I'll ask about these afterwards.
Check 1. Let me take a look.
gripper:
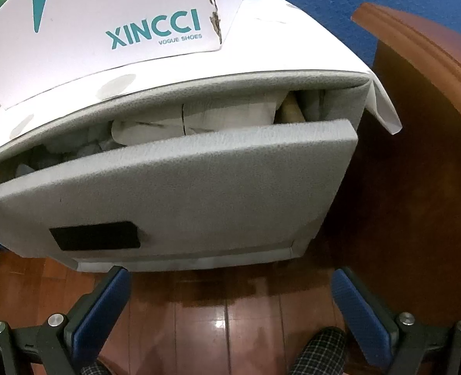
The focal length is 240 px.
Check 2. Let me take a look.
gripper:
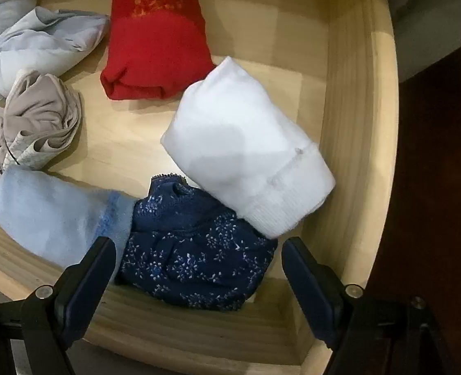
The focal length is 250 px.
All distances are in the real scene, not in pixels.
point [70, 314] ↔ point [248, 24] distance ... 210 mm.
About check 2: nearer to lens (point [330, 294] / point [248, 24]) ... Point [330, 294].
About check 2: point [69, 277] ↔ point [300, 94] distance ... 182 mm.
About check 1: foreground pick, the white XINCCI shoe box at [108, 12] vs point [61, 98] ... The white XINCCI shoe box at [108, 12].
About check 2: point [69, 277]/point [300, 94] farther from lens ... Point [300, 94].
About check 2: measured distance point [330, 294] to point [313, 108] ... 142 mm.
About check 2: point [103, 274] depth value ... 84 mm.
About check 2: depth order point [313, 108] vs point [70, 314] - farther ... Point [313, 108].
